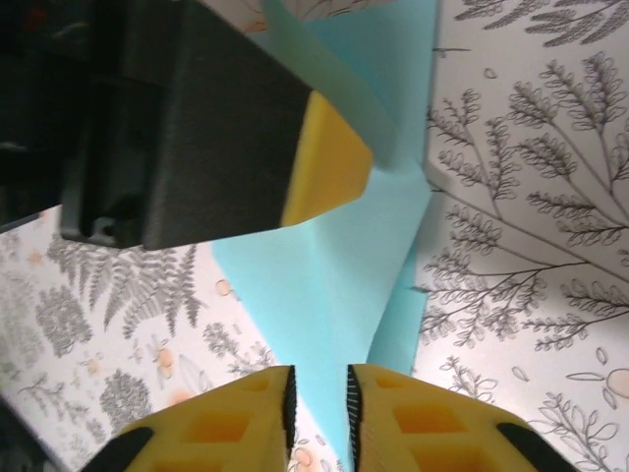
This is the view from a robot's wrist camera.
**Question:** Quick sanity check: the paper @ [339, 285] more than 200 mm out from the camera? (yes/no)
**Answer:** No

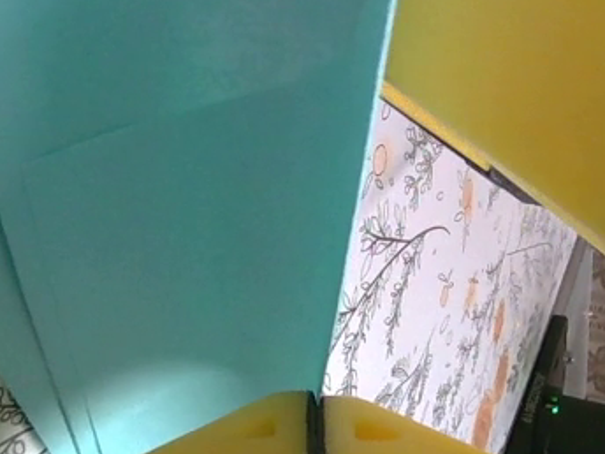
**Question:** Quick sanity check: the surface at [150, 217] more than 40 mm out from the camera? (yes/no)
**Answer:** Yes

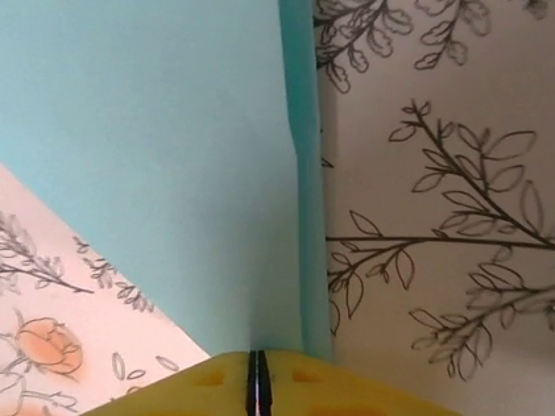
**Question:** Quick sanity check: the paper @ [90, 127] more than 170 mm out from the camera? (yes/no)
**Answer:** No

